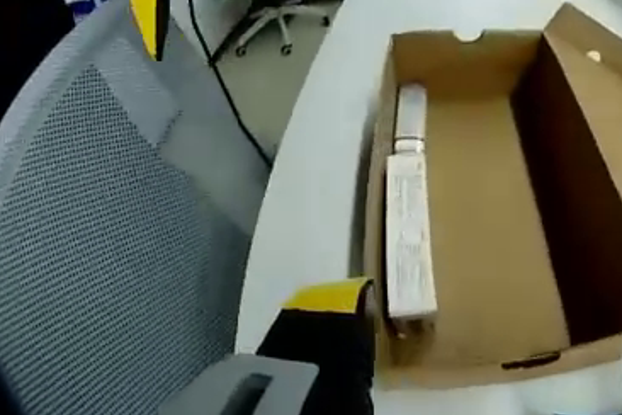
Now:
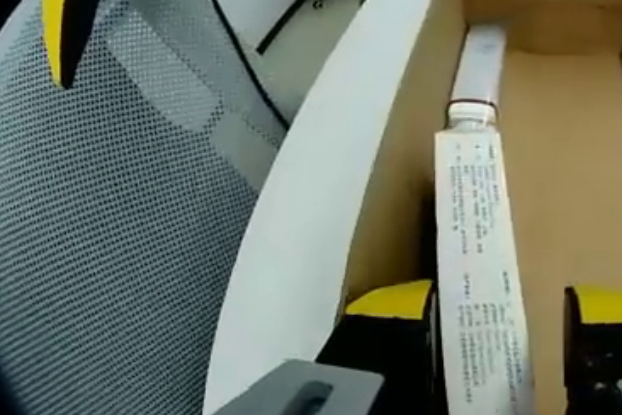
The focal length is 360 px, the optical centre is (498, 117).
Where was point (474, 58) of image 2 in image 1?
[407, 108]
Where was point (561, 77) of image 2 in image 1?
[467, 117]
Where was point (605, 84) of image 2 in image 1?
[498, 119]
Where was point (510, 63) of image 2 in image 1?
[431, 109]
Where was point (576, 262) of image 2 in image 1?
[487, 234]
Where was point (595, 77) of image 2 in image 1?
[491, 114]
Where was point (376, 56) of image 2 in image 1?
[331, 108]
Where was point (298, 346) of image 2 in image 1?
hidden
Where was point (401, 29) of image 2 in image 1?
[347, 86]
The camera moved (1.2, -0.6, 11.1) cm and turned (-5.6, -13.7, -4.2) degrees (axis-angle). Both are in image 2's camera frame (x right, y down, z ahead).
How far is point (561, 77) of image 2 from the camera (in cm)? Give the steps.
In image 1: (467, 117)
Lens distortion: small
Corrected for the turn = (467, 117) rotated by (5.6, 13.7, 4.2) degrees = (555, 82)
Parallax in x = 555 - 561 = -6 px, too small to triangulate
Estimated depth ~ 26.1 cm
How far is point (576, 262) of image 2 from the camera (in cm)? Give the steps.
In image 1: (487, 234)
Lens distortion: too large to triangulate
Estimated depth ~ 17.3 cm
